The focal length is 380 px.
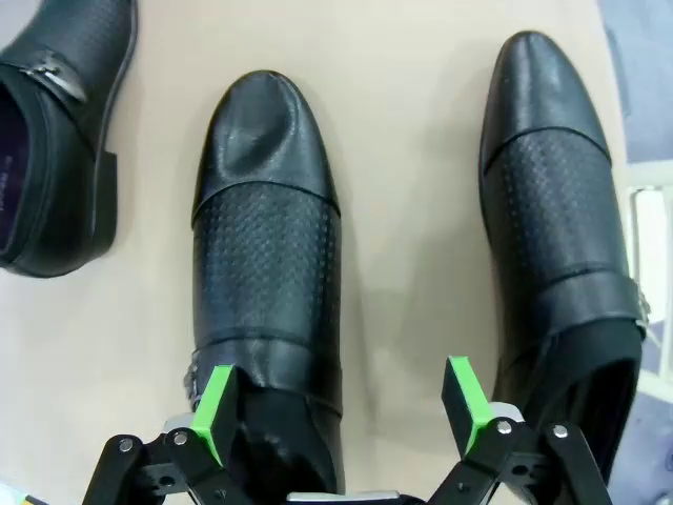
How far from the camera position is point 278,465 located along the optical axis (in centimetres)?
14.0

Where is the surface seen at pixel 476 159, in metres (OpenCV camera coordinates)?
(0.083, -0.059, 0.210)

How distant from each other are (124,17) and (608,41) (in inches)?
13.41

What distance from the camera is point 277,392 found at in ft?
0.50

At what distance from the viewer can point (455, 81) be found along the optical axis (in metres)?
0.20

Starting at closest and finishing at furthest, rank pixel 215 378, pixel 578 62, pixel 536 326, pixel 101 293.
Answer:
pixel 215 378
pixel 536 326
pixel 578 62
pixel 101 293

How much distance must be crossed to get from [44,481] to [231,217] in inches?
16.58

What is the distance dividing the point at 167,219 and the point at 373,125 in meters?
0.14

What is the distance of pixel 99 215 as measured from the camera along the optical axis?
0.21m

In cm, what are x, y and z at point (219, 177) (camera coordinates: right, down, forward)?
(-6.1, -4.2, 18.8)

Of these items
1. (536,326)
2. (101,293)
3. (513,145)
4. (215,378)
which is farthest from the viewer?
(101,293)

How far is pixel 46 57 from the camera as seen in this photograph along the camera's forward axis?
0.16 metres

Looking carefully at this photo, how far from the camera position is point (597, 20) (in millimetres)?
186

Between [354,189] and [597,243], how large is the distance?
135 millimetres

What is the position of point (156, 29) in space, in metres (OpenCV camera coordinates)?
(-0.127, -0.161, 0.213)

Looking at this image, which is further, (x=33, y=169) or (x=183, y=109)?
(x=183, y=109)

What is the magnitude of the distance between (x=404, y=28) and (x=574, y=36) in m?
0.12

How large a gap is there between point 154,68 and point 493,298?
0.27 meters

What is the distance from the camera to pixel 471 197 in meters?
0.21

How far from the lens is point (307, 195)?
18.5 cm

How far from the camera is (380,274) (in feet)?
0.74

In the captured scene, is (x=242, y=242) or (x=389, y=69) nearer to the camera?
(x=242, y=242)

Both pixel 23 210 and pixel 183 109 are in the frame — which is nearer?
pixel 23 210
